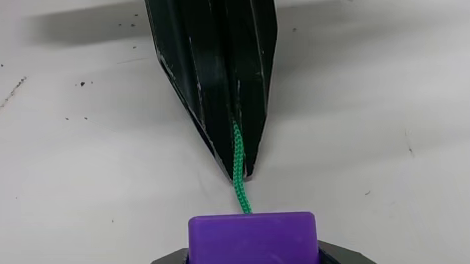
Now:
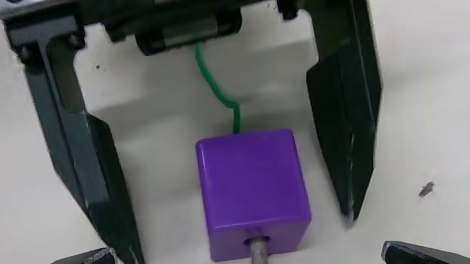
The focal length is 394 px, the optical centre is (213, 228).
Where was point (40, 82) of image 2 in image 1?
moved
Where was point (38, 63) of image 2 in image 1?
moved
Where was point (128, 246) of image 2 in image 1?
moved
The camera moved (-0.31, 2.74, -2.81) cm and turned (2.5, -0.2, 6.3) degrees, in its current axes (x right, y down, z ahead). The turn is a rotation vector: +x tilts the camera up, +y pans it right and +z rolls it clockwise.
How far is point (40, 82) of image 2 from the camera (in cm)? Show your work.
In image 1: it moved, so can't triangulate
Depth ~ 10.3 cm
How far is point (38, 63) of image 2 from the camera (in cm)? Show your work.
In image 1: it moved, so can't triangulate
Depth ~ 10.1 cm
